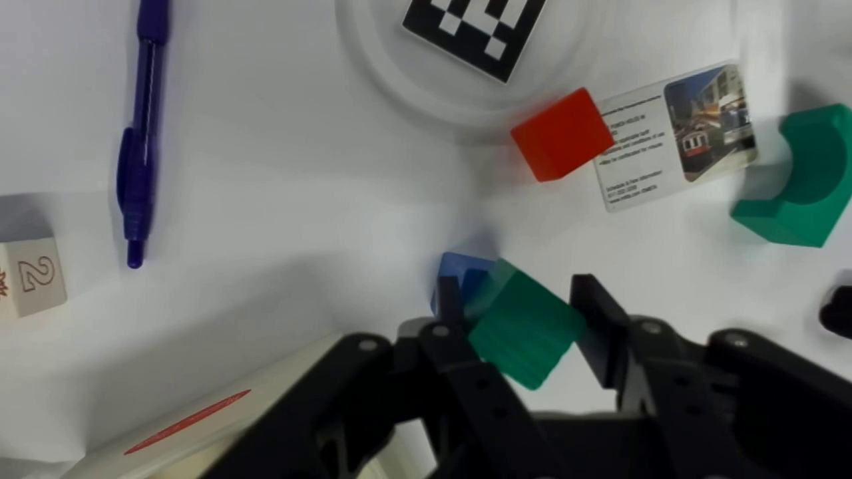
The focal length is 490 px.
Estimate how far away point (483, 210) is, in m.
0.24
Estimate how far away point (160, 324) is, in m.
0.23
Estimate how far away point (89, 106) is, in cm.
21.2
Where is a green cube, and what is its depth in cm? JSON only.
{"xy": [526, 336], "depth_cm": 15.0}
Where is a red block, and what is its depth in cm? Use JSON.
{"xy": [562, 135], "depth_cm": 20.8}
